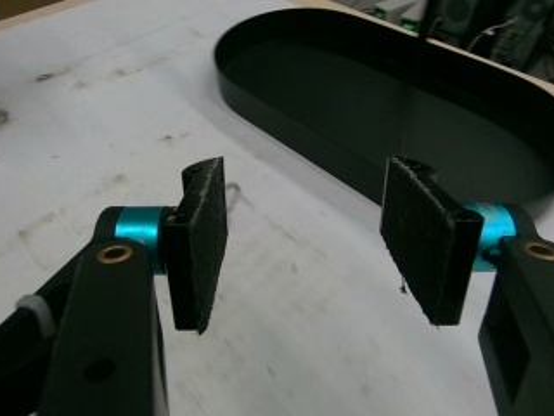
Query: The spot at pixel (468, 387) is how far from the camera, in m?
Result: It's about 0.170 m away.
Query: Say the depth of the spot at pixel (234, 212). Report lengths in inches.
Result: It's about 9.6 in away.
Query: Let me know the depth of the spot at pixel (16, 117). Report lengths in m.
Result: Approximately 0.323 m.
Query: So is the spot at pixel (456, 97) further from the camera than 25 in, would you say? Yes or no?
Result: no
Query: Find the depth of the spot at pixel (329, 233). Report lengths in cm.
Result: It's 23.0 cm away.
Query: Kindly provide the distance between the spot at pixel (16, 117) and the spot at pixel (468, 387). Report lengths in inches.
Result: That's roughly 15.1 in.
